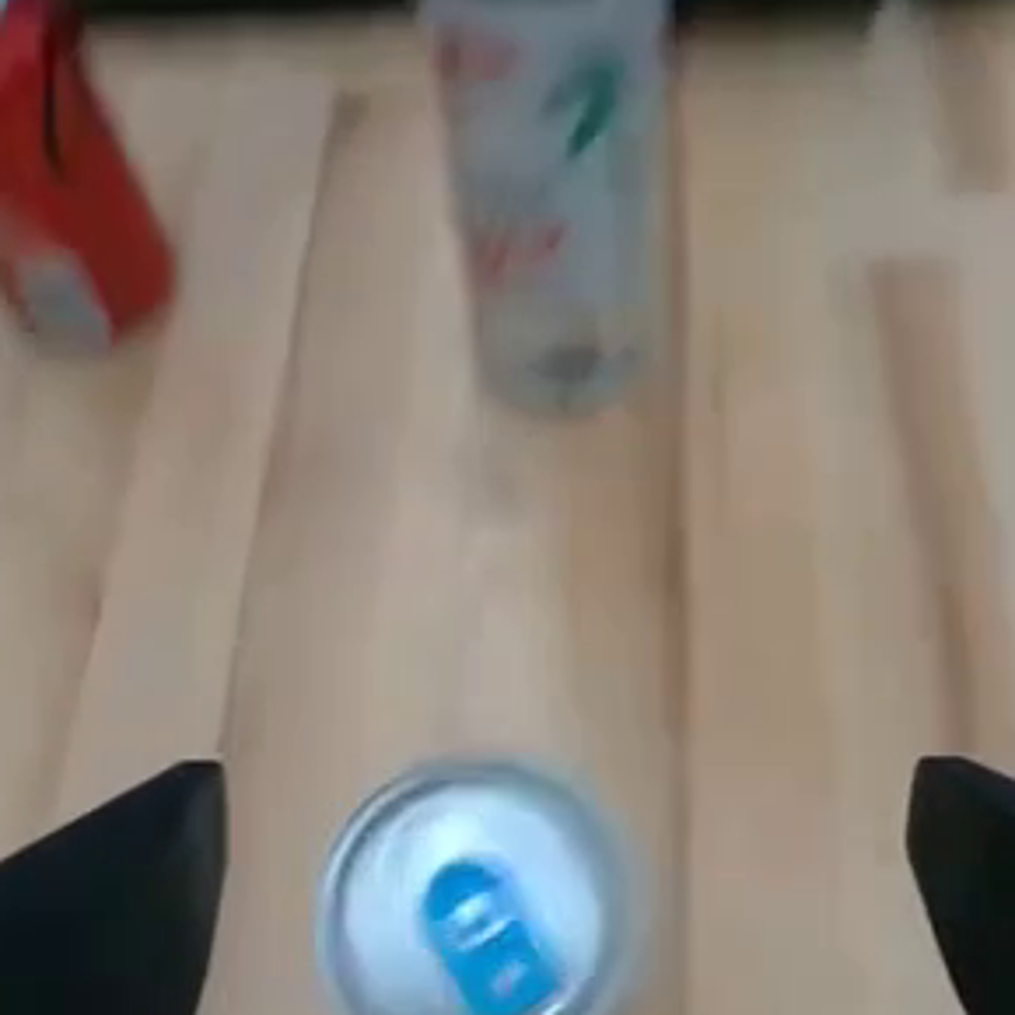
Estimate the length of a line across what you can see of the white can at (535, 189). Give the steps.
Real span ≈ 5.6 cm
Endpoints: (456, 189), (659, 189)
Apparent span = 659 - 456 = 203 px
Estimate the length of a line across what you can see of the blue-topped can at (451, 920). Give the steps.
Real span ≈ 5.0 cm
Endpoints: (316, 920), (635, 920)
Apparent span = 635 - 316 = 319 px
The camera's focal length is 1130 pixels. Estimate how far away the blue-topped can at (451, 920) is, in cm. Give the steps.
Distance from the camera = focal length · real span / apparent span = 1130 · 5.0 / 319 = 17.7 cm
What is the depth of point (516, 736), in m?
0.332
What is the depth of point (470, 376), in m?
0.391
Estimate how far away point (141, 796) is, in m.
0.094
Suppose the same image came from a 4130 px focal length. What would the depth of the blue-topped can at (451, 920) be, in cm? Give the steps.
Distance from the camera = focal length · real span / apparent span = 4130 · 5.0 / 319 = 64.7 cm
